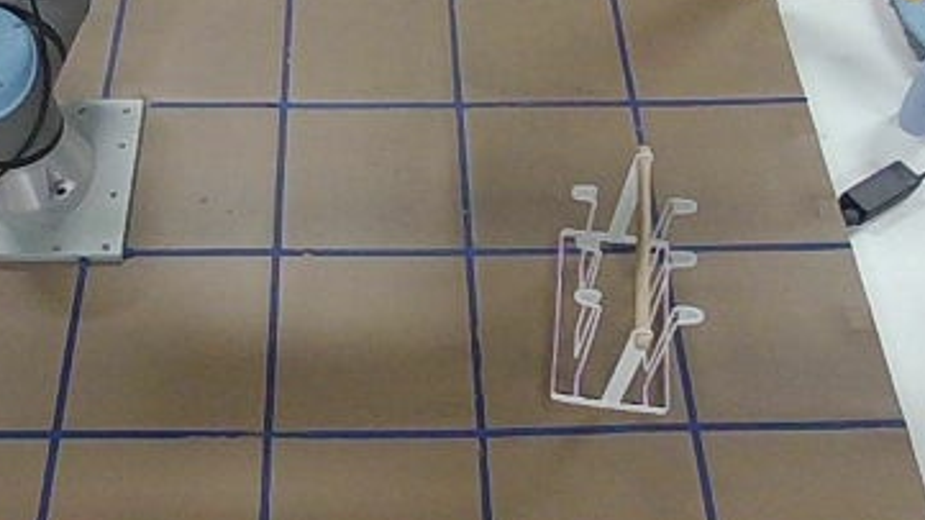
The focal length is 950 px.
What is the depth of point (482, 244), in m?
1.184
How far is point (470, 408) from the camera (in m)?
1.075
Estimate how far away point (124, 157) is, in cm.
124.3
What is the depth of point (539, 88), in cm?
131.0
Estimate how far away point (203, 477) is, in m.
1.036
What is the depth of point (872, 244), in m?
1.268
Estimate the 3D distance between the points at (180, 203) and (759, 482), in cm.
76.7
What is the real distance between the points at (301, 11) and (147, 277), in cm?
48.8
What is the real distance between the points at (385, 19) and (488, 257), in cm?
43.2
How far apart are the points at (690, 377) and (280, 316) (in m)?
0.484
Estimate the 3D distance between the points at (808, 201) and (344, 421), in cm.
66.1
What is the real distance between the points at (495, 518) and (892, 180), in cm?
76.0
